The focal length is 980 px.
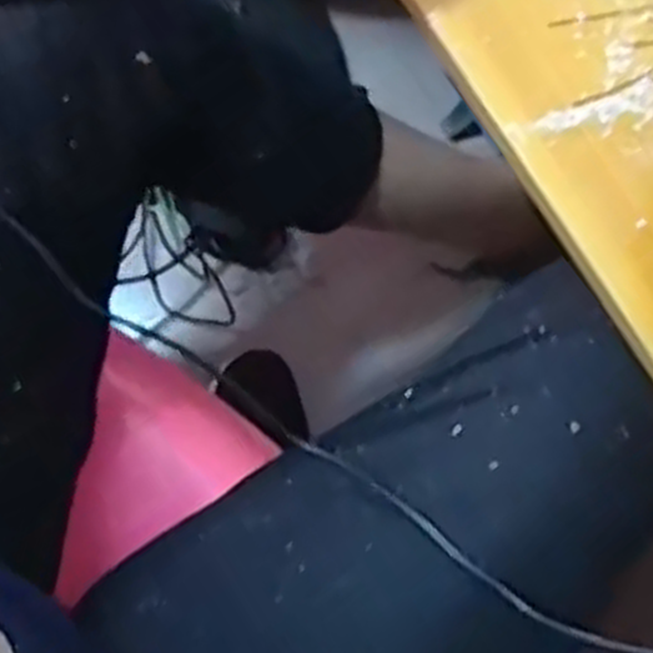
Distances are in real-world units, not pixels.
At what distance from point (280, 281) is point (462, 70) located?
0.53 m

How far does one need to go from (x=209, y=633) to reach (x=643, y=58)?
0.983ft

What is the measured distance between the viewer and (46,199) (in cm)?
48.6

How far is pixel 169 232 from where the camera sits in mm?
889

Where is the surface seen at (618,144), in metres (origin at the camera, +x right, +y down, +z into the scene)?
(0.117, -0.072, 0.380)

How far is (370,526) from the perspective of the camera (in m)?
0.45

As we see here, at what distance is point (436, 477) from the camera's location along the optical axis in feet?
1.47

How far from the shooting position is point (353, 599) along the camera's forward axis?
43.4cm

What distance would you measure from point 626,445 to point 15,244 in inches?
11.69

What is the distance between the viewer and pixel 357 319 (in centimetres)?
92.5

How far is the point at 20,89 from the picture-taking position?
0.47 metres

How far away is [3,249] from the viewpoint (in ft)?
1.56

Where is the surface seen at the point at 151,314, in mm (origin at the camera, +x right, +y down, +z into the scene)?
(-154, -15, 893)

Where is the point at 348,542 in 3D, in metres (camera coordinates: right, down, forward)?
(0.011, 0.091, 0.447)

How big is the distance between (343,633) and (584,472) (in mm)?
122

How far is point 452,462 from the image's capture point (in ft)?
1.48
